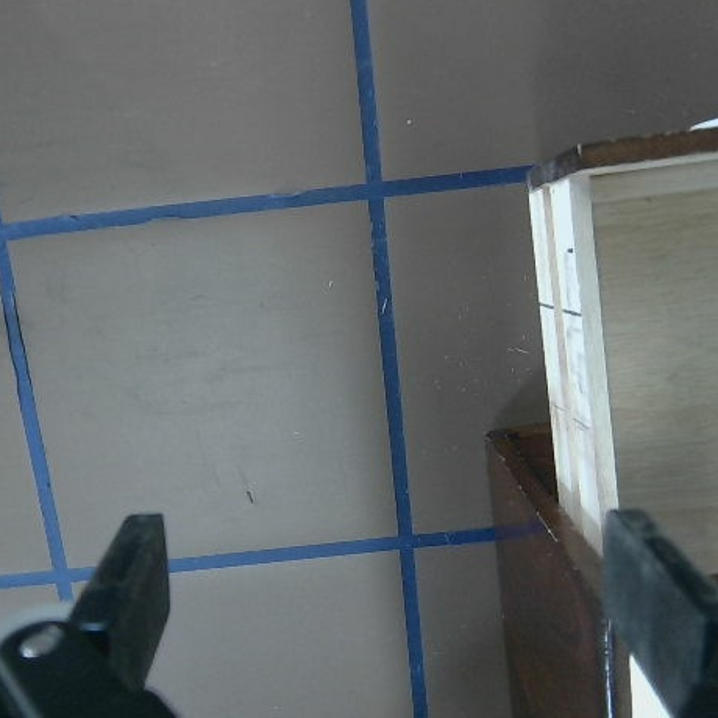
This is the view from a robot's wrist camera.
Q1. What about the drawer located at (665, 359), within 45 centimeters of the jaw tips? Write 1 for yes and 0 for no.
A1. 1

